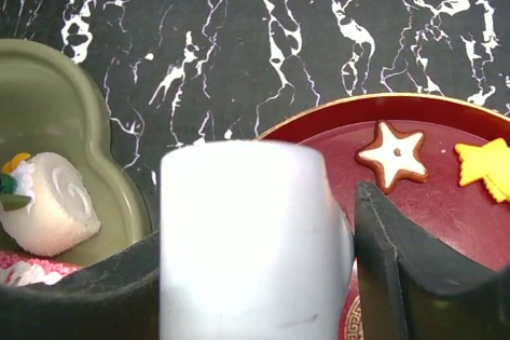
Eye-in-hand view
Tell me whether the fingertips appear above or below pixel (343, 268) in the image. Above.
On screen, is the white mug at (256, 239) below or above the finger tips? Below.
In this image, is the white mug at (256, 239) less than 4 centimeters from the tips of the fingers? No.
